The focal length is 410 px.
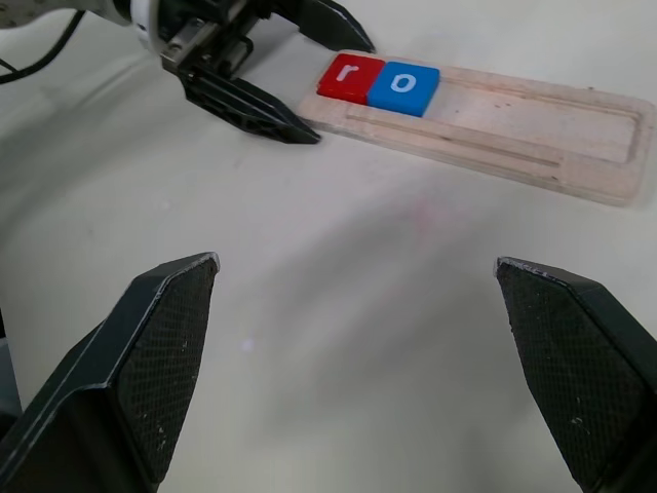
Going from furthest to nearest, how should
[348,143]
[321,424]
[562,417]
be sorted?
[348,143], [321,424], [562,417]

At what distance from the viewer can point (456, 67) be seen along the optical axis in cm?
22.2

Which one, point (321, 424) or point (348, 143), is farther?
point (348, 143)

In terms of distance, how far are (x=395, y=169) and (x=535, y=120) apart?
0.072 m

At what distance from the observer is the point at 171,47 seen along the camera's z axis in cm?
21.1

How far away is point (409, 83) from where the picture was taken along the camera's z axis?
21.4 cm

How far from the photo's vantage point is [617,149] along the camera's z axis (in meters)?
0.178

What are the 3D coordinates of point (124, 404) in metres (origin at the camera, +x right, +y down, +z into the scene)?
(-0.029, 0.023, 0.058)

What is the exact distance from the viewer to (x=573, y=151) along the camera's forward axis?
182mm

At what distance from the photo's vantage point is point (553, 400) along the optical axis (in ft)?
0.253

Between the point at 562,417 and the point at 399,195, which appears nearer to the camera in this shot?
the point at 562,417

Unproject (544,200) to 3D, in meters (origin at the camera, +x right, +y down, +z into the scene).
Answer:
(0.096, -0.020, 0.174)

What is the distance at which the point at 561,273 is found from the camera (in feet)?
0.271

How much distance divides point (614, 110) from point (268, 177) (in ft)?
0.556

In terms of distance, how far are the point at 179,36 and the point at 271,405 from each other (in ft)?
0.625

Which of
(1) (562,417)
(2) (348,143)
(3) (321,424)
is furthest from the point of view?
(2) (348,143)

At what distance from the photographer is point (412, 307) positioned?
0.528ft

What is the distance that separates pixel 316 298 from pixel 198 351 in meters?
0.090

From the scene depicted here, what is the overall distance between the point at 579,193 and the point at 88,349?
0.607ft

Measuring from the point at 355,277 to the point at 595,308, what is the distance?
0.366ft

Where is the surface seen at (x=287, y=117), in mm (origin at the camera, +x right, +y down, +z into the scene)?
(-19, -68, 214)

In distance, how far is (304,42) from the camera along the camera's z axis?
262 mm
